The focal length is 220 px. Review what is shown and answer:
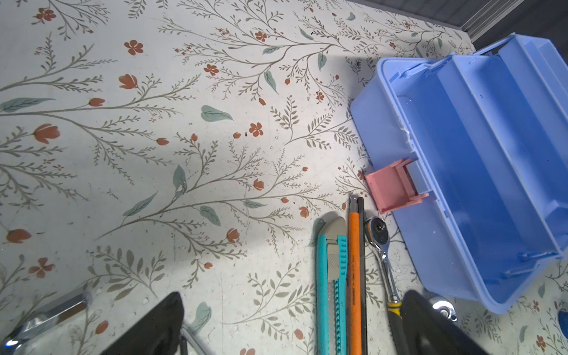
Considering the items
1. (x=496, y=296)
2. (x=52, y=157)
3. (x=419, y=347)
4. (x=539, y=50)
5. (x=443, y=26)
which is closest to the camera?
(x=419, y=347)

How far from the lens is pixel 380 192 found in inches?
10.56

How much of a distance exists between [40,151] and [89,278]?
10.0 centimetres

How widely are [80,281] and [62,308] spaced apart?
0.018 m

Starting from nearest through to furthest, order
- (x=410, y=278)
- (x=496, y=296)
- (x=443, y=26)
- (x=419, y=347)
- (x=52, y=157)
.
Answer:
(x=419, y=347) → (x=52, y=157) → (x=496, y=296) → (x=410, y=278) → (x=443, y=26)

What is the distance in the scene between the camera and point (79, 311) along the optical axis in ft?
0.503

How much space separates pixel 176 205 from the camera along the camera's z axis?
0.200 metres

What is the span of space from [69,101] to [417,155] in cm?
32.3

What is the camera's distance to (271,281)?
0.677 feet

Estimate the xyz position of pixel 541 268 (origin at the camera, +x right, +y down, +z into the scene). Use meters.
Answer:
(0.281, 0.093, 0.230)

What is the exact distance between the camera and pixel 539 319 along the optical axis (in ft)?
1.024

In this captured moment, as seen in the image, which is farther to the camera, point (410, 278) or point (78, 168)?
point (410, 278)

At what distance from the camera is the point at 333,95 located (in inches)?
12.15

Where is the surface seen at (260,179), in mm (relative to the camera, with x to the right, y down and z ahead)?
(-24, 2, 234)

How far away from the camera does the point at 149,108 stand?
0.713ft

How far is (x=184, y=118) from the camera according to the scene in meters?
0.226

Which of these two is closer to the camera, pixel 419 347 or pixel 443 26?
pixel 419 347

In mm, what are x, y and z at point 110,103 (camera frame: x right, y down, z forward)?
(-156, -62, 207)

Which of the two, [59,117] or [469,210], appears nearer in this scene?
[59,117]

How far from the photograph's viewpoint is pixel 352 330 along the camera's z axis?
0.205 meters

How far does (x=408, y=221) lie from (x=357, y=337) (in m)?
0.130

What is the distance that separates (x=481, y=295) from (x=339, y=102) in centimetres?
25.0

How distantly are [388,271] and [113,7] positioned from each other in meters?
0.393
